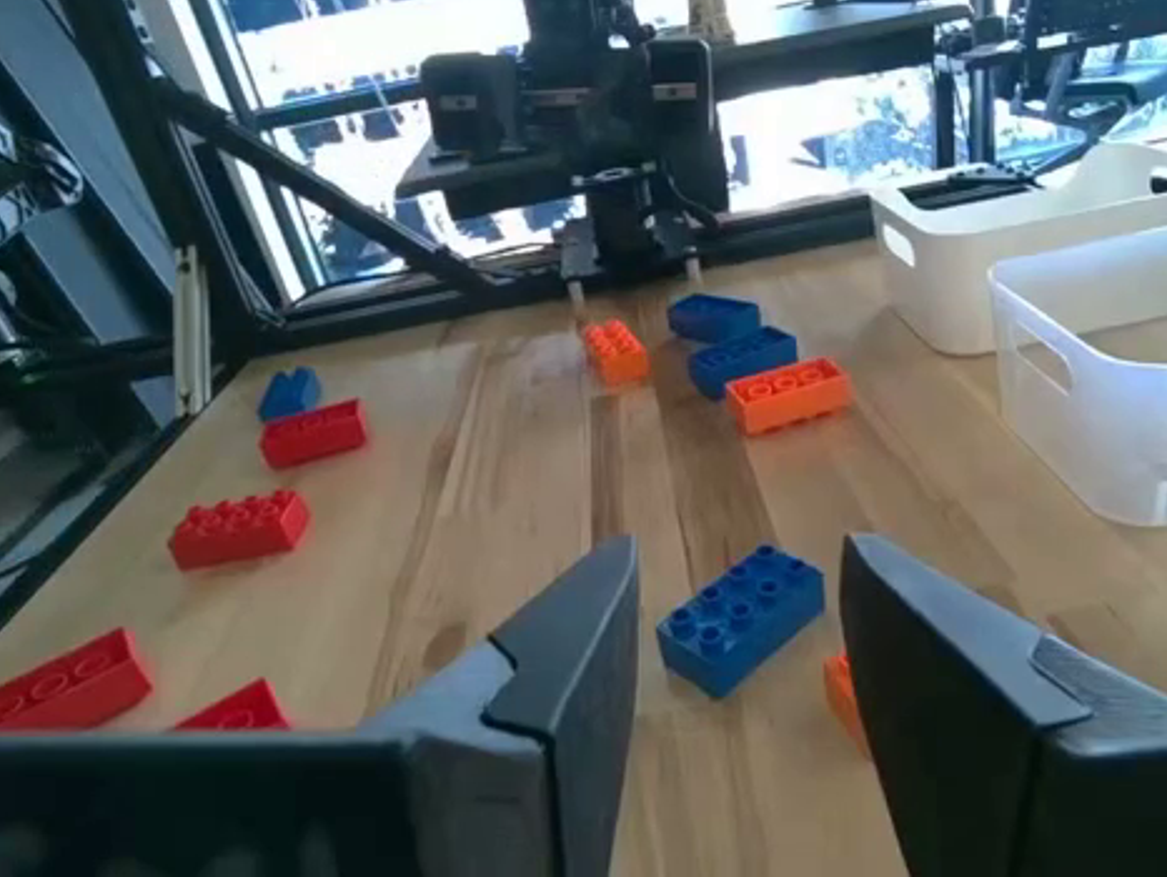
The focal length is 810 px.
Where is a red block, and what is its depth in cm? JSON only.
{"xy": [251, 527], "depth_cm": 43.1}
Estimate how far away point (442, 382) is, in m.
0.613
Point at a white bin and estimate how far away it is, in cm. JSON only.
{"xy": [942, 246], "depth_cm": 47.6}
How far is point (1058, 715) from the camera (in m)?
0.061
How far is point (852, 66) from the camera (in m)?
1.123
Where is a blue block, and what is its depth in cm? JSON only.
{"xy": [752, 610], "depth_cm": 30.8}
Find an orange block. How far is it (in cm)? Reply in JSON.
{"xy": [792, 392], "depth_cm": 46.1}
